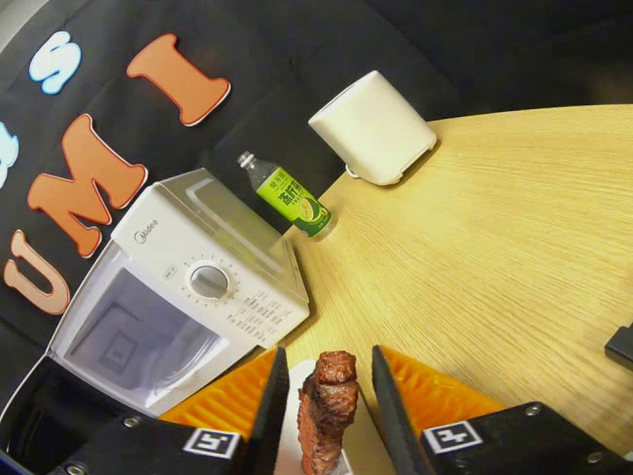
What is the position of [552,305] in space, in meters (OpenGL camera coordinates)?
(0.146, -0.052, -0.149)

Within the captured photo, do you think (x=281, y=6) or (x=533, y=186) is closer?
(x=533, y=186)

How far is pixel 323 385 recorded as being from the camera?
0.373 feet

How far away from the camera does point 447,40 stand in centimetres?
62.6

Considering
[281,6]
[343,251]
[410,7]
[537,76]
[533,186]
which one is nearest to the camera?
[533,186]

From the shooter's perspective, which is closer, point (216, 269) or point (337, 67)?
point (216, 269)

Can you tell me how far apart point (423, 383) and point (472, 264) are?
0.16 metres

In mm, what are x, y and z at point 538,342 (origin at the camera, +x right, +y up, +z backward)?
(129, -73, -140)

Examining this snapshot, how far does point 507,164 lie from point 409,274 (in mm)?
167

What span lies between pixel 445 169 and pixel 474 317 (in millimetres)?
251

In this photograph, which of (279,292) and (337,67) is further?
(337,67)

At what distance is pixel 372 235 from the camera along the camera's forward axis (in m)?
0.40

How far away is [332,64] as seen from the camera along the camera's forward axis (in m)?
0.75

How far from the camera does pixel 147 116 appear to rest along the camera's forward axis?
0.70 metres

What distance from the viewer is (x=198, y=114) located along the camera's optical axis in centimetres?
73.5

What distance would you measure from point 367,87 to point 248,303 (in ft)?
1.15

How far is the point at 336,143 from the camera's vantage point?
451 millimetres

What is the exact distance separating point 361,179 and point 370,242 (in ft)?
0.84

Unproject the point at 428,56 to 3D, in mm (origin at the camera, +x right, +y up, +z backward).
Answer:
(336, 604, -738)

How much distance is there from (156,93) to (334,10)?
0.59 m

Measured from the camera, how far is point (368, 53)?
747 mm

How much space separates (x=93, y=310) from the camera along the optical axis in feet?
1.12

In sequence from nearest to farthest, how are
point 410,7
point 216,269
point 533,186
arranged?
point 533,186, point 216,269, point 410,7
